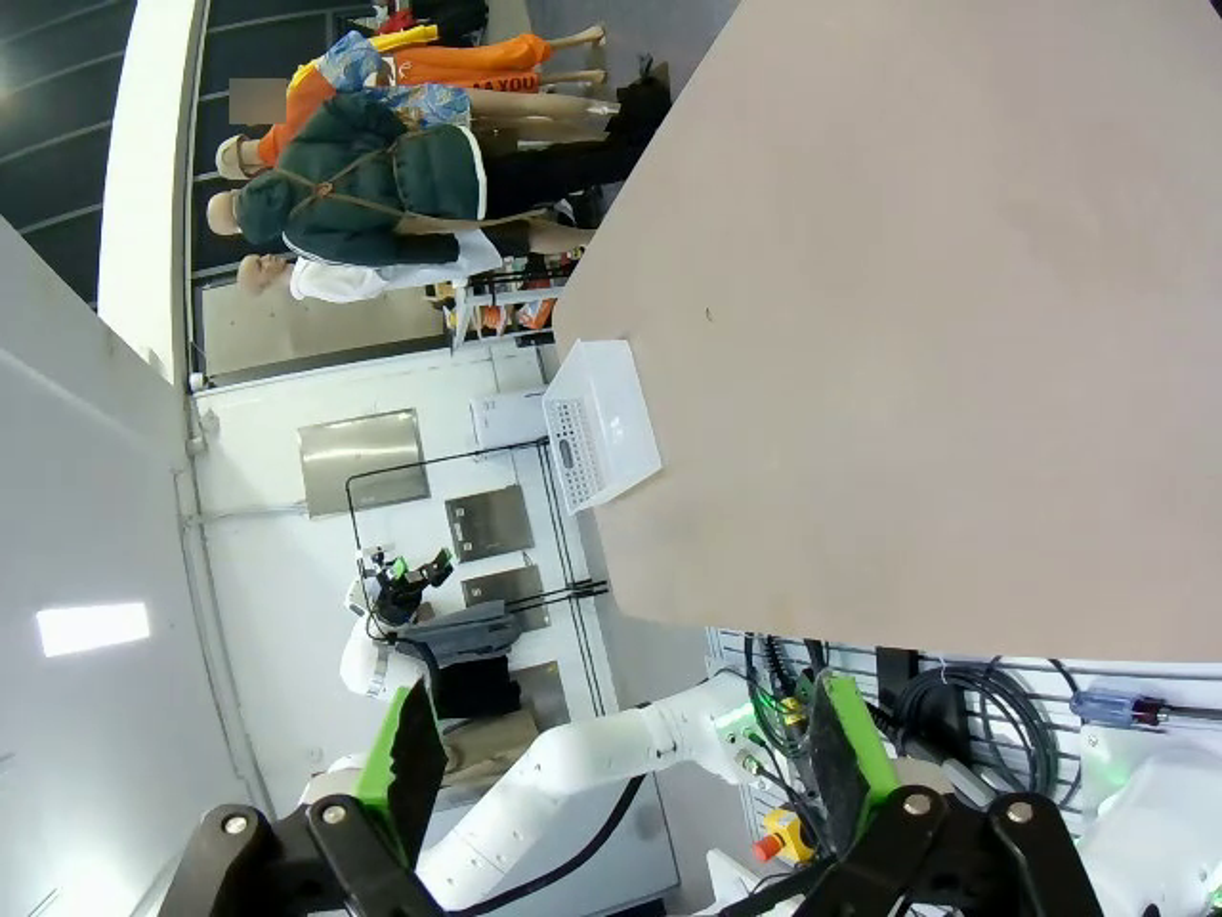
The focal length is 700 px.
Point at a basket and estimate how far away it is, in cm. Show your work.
Position in the image: (602, 423)
Opposite edges: (577, 345), (617, 496)
Size in pixels = sqrt((617 - 577)**2 + (496 - 345)**2) = 156 px
True size ~ 24.3 cm
Depth = focal length * true size / size in pixels = 700 * 24.3 / 156 = 109.0 cm
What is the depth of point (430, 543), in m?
4.17
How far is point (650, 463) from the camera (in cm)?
93.9
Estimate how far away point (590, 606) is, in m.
4.36
